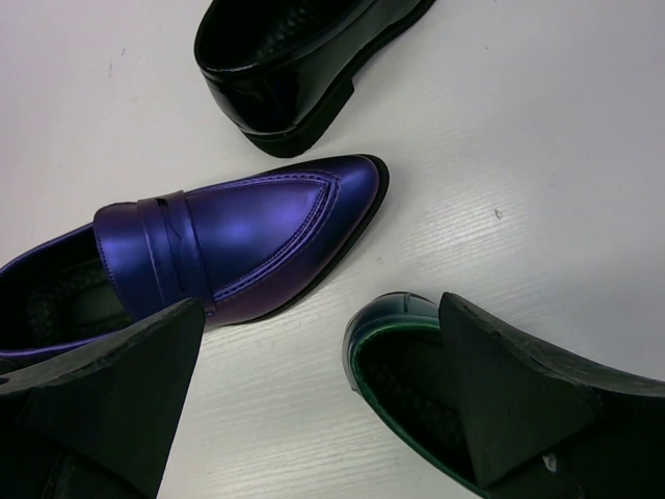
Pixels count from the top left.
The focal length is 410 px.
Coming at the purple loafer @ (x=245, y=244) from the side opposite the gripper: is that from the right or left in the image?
left
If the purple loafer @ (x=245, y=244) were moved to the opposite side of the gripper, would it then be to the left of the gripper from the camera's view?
no
